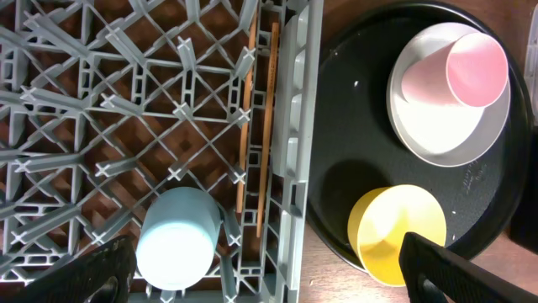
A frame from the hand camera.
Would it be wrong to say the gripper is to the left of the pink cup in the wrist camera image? No.
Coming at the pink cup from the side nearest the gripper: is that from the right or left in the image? Left.
